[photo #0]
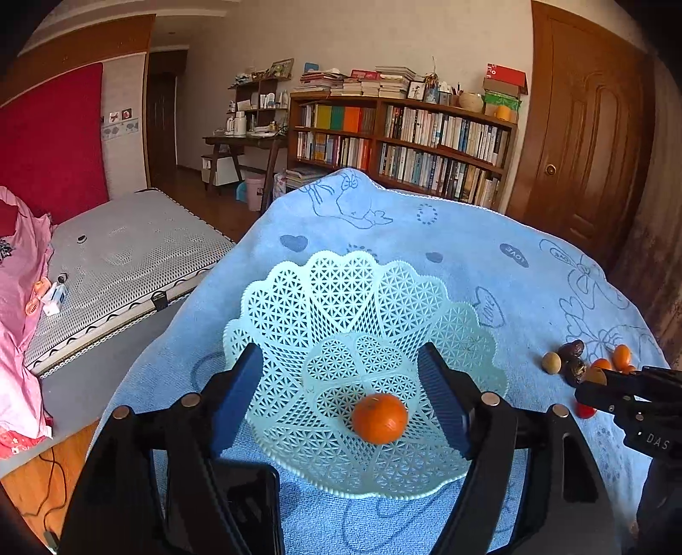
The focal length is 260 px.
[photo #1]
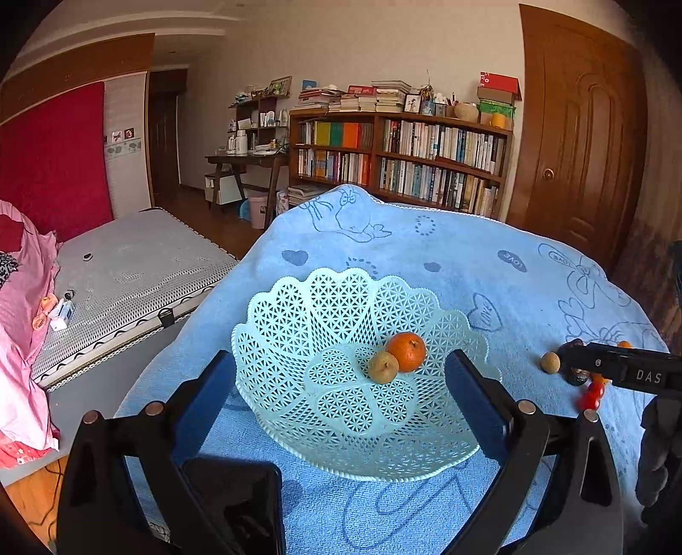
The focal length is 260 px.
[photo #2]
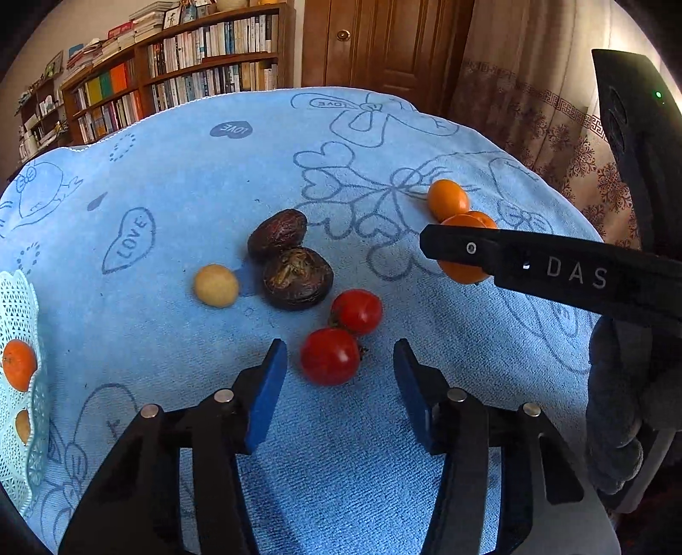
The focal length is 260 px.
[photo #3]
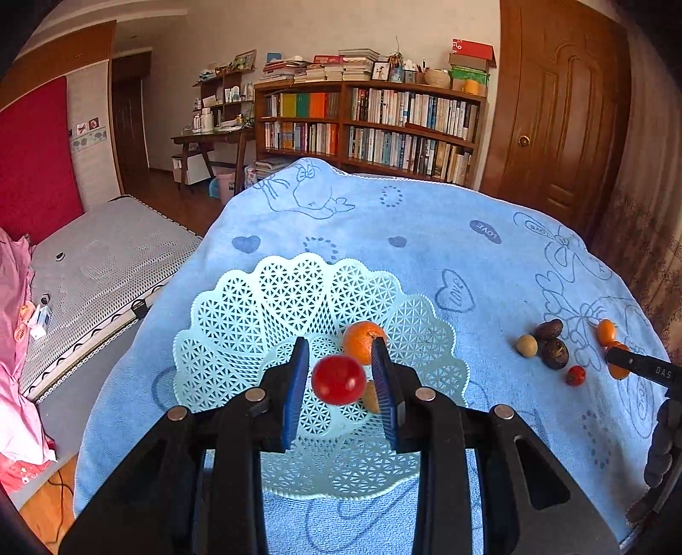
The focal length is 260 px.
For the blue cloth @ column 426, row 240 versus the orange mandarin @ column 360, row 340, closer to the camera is the orange mandarin.
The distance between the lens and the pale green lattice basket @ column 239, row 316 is 219 mm.
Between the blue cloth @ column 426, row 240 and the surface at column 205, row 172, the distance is 3090 mm.
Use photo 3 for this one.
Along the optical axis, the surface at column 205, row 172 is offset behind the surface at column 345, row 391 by 2545 mm.
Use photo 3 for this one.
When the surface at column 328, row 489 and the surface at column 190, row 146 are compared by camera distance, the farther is the surface at column 190, row 146.
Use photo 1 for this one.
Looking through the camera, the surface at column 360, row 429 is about 182 mm away.
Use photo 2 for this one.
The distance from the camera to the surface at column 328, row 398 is 121 mm.
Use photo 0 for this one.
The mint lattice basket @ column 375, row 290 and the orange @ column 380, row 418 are 141 mm apart.
